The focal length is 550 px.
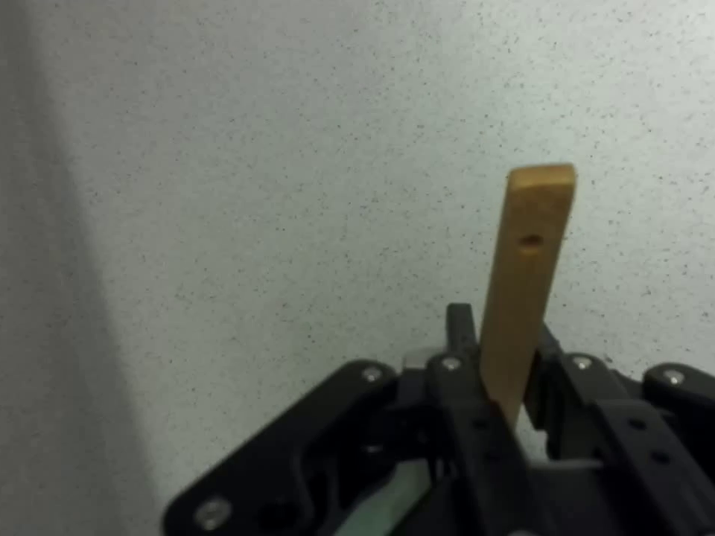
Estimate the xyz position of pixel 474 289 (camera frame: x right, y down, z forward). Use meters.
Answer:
(0.067, 0.013, 0.307)

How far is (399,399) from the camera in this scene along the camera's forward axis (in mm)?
118

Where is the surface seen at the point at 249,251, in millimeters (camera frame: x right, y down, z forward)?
(-73, -11, 374)

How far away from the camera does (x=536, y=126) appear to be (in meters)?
0.291

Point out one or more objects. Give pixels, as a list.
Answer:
- bowl (389, 500)

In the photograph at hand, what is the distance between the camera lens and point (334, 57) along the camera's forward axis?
0.342 meters

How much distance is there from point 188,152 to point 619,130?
0.280 metres

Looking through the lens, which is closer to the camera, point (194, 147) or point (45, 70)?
point (194, 147)

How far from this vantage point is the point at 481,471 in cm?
8.4

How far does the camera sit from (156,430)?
41.2 centimetres

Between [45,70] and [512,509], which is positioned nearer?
[512,509]

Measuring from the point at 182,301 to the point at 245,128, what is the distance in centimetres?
13.1

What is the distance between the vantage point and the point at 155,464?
414mm

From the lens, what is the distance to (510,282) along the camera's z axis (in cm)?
11.5

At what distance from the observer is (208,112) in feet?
1.265

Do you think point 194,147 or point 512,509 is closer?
point 512,509

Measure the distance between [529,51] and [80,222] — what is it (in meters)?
0.352

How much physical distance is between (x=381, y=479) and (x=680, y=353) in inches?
8.28
